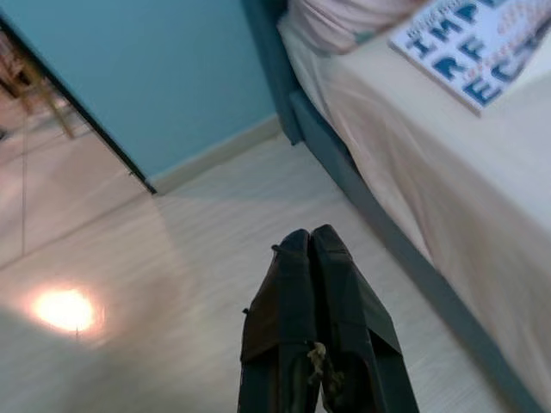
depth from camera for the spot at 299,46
61.6 cm
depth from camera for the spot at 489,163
34.5 cm
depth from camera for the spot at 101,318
88.0 cm
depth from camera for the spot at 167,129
91.7 cm
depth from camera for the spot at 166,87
84.2 cm
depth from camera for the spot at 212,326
80.4 cm
